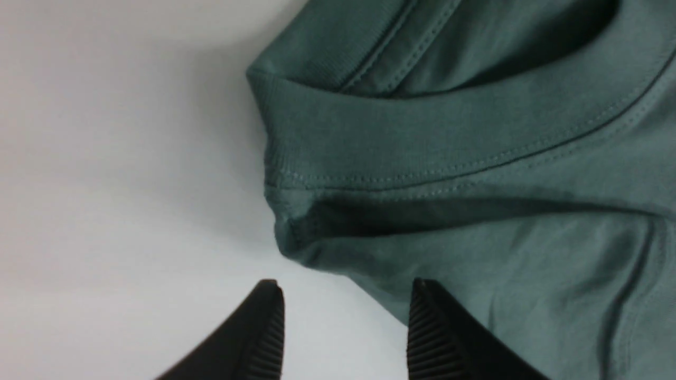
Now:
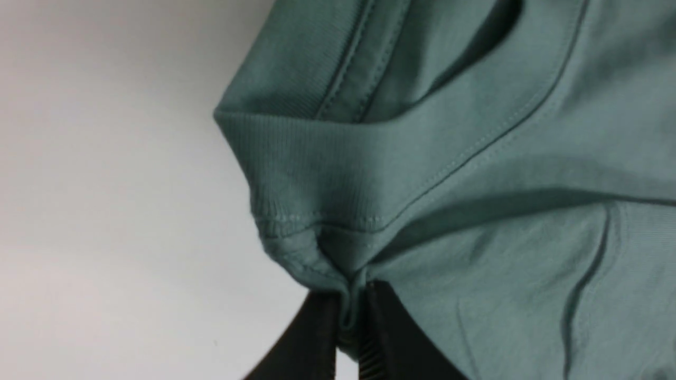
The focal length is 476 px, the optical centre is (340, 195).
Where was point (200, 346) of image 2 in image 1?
out of view
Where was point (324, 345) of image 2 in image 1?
on the gripper
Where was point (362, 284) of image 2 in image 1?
on the gripper
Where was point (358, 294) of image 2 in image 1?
on the gripper
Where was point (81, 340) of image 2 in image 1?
out of view
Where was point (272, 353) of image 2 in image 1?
on the gripper
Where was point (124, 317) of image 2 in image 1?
out of view
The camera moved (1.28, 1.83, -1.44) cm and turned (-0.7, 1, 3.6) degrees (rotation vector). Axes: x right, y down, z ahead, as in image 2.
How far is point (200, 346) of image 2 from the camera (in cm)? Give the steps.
Match in image 1: out of view, so can't triangulate
Estimated depth ≈ 17.0 cm
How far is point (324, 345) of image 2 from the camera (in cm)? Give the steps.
Match in image 1: it moves with the camera, so can't triangulate
Estimated depth ≈ 8.4 cm
